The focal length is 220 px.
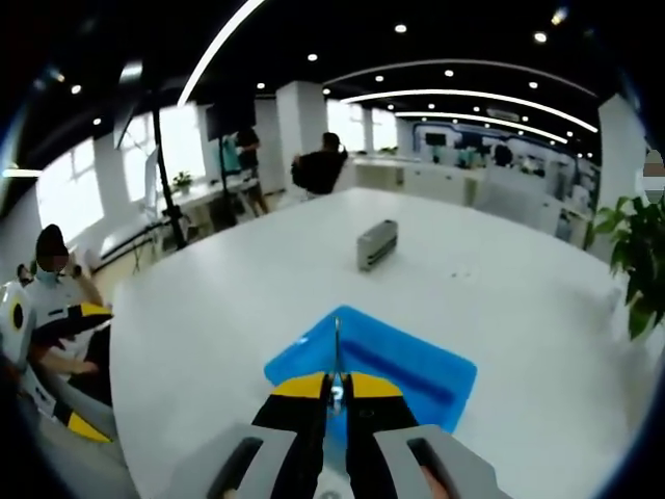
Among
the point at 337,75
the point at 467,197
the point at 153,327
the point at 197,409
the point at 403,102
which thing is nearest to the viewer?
the point at 197,409

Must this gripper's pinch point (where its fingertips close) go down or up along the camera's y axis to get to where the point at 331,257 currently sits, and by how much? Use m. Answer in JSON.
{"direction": "up", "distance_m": 0.078}

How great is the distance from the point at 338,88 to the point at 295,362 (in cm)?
516.7

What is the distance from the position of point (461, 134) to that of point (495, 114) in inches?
41.67

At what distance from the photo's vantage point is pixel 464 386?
0.496ft

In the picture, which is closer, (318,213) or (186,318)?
(186,318)

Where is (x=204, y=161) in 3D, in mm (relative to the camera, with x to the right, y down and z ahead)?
(-2269, -1781, 2998)

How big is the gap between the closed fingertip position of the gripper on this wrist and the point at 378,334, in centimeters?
11.3

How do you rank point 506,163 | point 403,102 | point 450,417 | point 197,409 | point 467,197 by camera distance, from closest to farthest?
point 450,417, point 197,409, point 467,197, point 506,163, point 403,102

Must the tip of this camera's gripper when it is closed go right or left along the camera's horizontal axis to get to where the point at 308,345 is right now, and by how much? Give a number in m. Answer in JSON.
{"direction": "left", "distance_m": 0.034}

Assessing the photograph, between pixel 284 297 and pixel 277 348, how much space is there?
108mm

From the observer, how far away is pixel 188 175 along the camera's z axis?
2.244 meters

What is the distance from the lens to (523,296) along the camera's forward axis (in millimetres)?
303

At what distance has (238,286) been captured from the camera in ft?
1.290

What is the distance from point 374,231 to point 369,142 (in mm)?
5619

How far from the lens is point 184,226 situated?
61.44 inches

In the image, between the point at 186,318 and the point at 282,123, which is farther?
the point at 282,123

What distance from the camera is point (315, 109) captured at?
10.165 feet

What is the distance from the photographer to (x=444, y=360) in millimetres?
182

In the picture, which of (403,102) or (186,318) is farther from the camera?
(403,102)

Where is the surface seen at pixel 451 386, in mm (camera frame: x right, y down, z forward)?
(119, 125, 179)

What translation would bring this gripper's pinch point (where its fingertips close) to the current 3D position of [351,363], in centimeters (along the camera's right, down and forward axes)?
(1.5, 5.4, 11.4)

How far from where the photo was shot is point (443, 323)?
0.930ft

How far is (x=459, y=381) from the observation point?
16.9 cm

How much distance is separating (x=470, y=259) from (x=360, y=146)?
5.390m

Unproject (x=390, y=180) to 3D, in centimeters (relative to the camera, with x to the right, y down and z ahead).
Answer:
(85.6, -132.6, 320.1)

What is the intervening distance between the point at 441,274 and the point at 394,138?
621.2 cm
